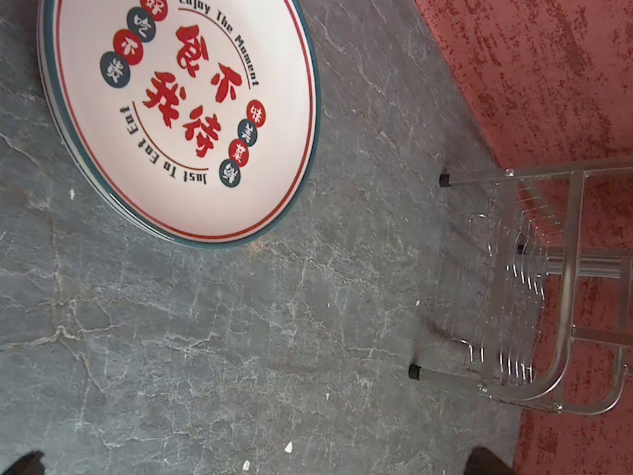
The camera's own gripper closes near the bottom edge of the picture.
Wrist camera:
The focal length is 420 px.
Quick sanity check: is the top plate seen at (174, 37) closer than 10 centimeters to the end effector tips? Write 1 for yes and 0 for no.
0
